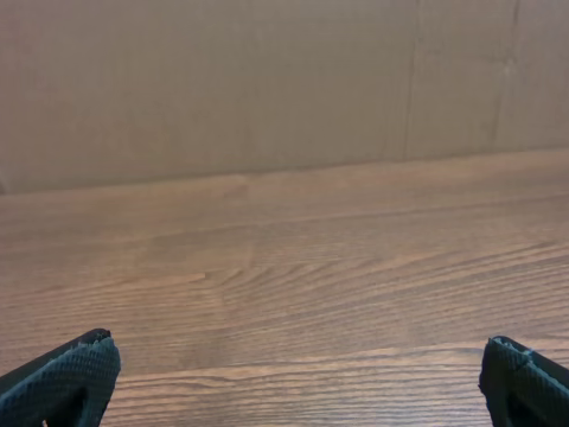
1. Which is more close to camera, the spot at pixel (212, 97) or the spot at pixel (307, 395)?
the spot at pixel (307, 395)
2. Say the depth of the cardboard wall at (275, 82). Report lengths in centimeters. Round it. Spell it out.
fifty-five centimetres
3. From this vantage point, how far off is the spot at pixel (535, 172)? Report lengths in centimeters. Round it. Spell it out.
fifty-four centimetres
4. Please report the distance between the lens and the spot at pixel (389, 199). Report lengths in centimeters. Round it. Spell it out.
fifty centimetres
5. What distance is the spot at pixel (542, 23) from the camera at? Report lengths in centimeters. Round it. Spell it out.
fifty-two centimetres
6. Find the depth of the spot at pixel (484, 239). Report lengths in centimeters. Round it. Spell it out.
forty-one centimetres
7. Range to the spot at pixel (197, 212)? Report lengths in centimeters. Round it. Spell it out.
fifty-one centimetres
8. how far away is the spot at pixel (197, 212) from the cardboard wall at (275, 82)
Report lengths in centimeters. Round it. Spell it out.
twenty-two centimetres
